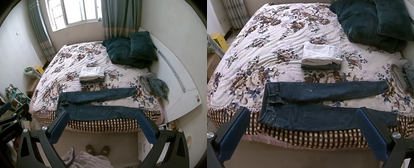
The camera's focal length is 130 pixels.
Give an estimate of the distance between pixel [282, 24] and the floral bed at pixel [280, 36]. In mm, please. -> 250 mm or so.
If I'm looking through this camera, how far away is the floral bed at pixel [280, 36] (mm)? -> Somewhere near 1106 mm.
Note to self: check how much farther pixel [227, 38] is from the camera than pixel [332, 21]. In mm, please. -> Just about 650 mm.
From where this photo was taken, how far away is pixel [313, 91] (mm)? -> Approximately 787 mm.
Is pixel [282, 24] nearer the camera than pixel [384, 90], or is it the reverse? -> Should be pixel [384, 90].
